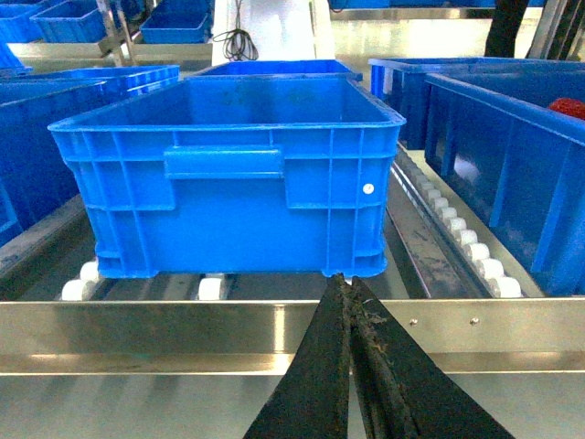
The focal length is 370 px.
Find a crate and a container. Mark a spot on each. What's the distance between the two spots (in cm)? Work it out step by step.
Crate: pixel (226, 174), depth ≈ 31.2 cm
Container: pixel (398, 84), depth ≈ 81.8 cm
Offset across the image ≈ 40.0 cm
Depth offset = 81.8 - 31.2 = 50.6 cm
Straight-line distance = sqrt(offset across the image^2 + depth offset^2) = sqrt(40.0^2 + 50.6^2) = 64.5 cm
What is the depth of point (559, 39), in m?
0.95
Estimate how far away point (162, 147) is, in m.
0.31
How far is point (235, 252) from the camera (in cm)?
37.6
